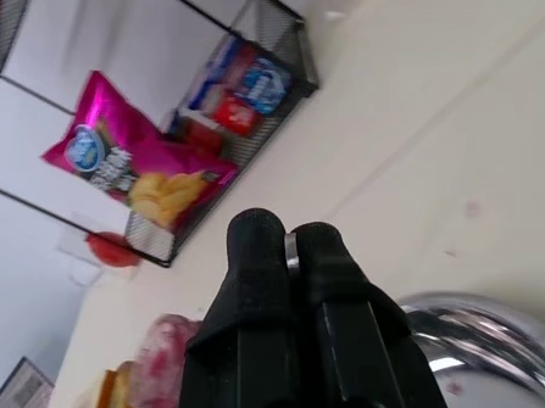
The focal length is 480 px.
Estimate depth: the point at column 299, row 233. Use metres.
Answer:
0.092
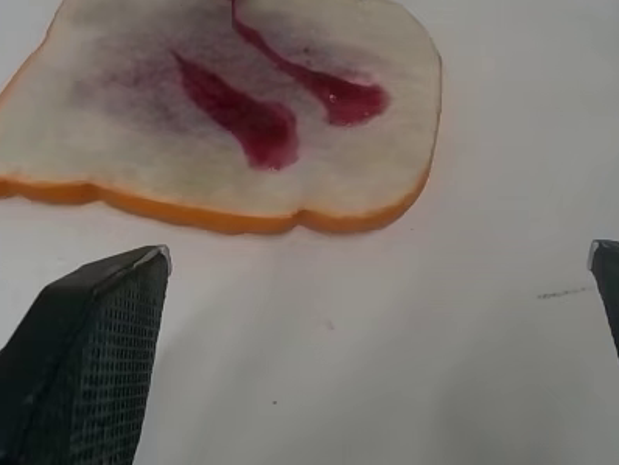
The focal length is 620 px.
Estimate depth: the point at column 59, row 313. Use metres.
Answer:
0.073
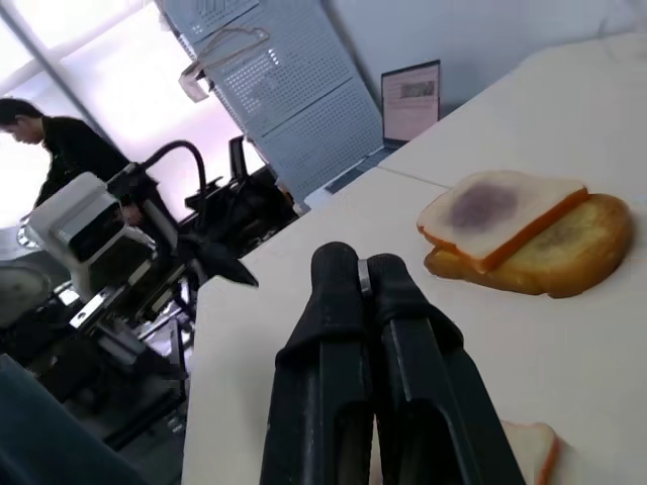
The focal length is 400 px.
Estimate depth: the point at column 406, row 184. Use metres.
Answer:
0.561
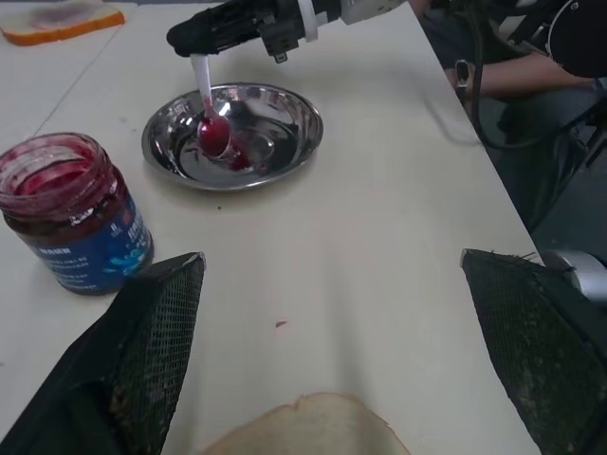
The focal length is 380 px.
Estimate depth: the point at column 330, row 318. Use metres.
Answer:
0.207
